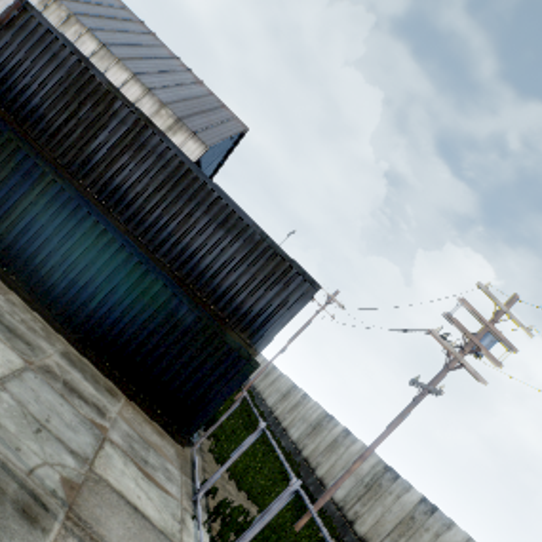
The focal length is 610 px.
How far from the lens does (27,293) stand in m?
15.0

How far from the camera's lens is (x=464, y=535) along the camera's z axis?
1904 cm

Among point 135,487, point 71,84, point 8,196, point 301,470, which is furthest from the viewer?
point 301,470

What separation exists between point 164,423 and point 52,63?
10873mm

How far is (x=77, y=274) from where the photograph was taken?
602 inches

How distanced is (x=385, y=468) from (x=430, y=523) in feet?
18.1

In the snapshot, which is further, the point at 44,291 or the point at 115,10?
the point at 115,10

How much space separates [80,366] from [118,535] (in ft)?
22.5

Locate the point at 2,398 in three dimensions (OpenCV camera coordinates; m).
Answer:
(-4.07, 1.95, 8.72)

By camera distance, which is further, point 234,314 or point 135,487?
point 234,314

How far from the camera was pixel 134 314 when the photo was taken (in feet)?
50.8

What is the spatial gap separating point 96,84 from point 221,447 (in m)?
12.3

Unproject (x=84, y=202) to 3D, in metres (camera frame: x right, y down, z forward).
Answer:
(-4.80, -1.68, 15.37)

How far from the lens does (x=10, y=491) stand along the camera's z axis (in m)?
6.60

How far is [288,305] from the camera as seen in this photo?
1863cm

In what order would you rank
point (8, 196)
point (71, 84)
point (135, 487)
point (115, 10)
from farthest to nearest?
1. point (115, 10)
2. point (71, 84)
3. point (8, 196)
4. point (135, 487)

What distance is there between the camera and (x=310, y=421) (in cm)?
3832

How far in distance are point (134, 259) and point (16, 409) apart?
23.5ft

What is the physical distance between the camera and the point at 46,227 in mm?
15237

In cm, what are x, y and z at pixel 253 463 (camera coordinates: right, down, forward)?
(-67, 712, 2177)

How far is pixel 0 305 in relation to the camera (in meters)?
13.0

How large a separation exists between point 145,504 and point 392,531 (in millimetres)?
15045

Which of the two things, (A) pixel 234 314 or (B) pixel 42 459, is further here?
(A) pixel 234 314
